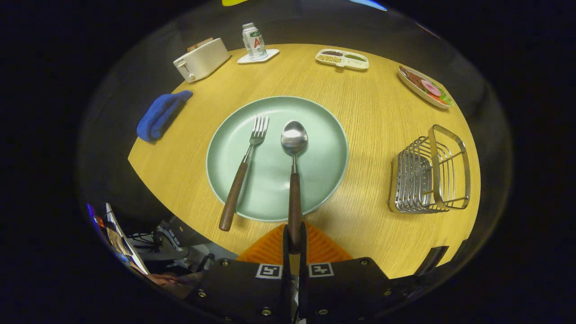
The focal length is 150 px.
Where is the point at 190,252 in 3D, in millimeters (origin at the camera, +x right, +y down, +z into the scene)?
(-867, 825, 819)

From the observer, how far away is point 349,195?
180 millimetres

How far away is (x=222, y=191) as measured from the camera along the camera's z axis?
0.619 feet

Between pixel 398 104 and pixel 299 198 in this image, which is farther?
pixel 398 104

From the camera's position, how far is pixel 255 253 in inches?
3.40

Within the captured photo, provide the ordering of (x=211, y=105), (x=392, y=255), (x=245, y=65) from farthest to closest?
(x=245, y=65), (x=211, y=105), (x=392, y=255)

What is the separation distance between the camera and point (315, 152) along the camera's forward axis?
205 millimetres

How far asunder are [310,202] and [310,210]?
0.02 m

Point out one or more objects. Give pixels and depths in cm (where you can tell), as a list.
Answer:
- fork [245, 166]: 18.9 cm
- divided snack tray [342, 59]
- table [373, 112]: 22.7 cm
- can [254, 41]
- pale green plate [315, 180]: 18.8 cm
- blue cloth [160, 114]

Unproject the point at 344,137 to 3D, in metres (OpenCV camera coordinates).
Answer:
(0.071, -0.047, 0.184)

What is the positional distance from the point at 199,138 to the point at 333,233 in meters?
0.30

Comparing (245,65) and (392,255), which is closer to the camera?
(392,255)

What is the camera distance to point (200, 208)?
0.647 ft

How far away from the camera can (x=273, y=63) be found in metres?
0.33

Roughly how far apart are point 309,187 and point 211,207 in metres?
0.15

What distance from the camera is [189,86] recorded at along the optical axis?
1.204ft

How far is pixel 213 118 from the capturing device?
0.883ft

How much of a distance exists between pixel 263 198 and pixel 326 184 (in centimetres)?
8.4
